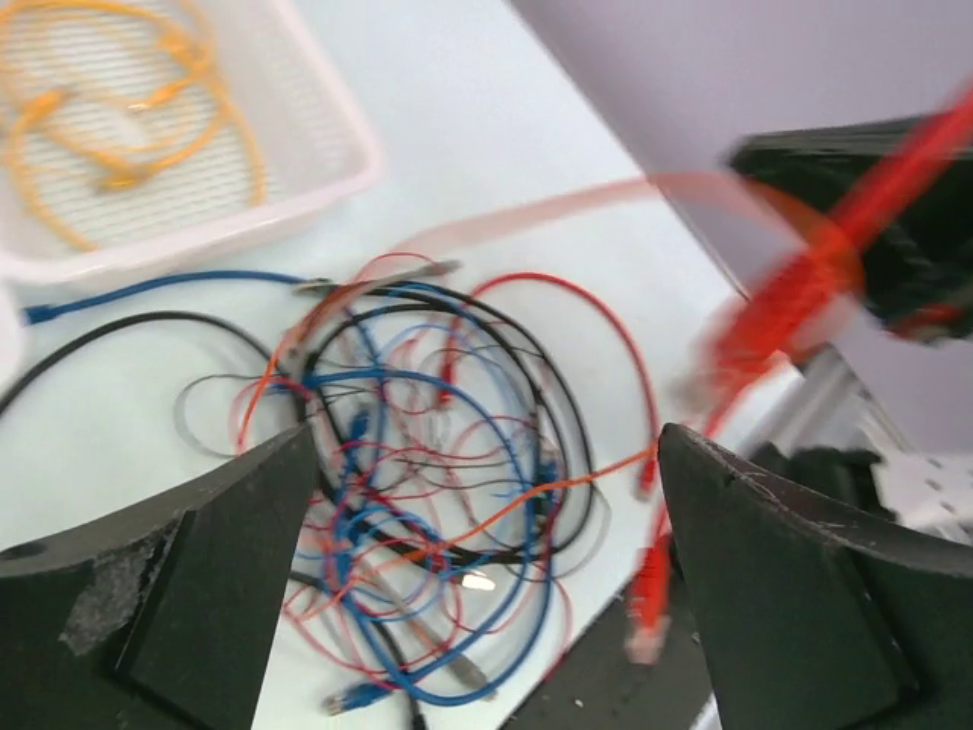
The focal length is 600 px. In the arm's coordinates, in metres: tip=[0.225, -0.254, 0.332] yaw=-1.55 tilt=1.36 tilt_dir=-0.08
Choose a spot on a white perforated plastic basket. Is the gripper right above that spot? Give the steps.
White perforated plastic basket: at (140, 244)
Spot straight below the gripper: (306, 581)
Error right in the image ≈ -0.132 m
Error up in the image ≈ 0.172 m
Image right, in the arm's axes = (cos(yaw), sin(yaw)) = (cos(-1.55), sin(-1.55)) = (0.021, -1.000)
Image up, in the arm's axes = (-sin(yaw), cos(yaw)) = (1.000, 0.021)
Move = error right * image right + error up * image up = -0.132 * (0.021, -1.000) + 0.172 * (1.000, 0.021) = (0.169, 0.136) m
Goal = tip + move = (0.225, -0.254) + (0.169, 0.136) = (0.394, -0.118) m
Distance to move = sqrt(0.169^2 + 0.136^2) = 0.217 m
Lined up (within 0.02 m)? 0.217 >= 0.02, so no
